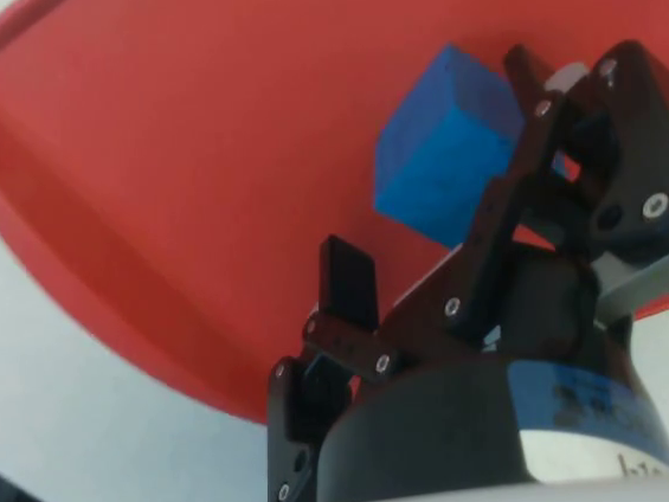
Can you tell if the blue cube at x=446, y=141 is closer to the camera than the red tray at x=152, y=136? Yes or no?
yes
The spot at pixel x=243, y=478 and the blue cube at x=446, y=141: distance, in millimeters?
roughly 327 millimeters
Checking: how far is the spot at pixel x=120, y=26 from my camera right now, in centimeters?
roughly 27.3 centimeters
